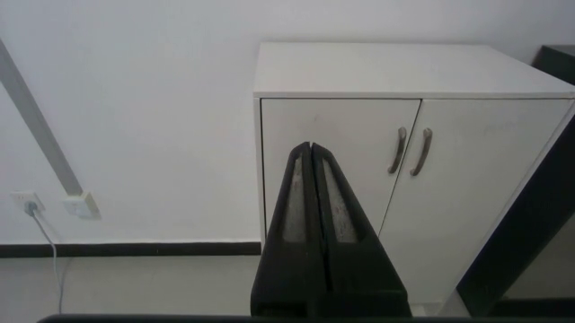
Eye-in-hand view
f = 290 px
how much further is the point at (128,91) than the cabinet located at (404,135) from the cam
Approx. 0.202m.

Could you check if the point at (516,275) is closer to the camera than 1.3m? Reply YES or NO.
YES.

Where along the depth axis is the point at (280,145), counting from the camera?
Approx. 0.418m.

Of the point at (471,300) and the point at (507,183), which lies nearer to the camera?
The point at (507,183).

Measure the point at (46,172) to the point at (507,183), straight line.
Approx. 1.009m.

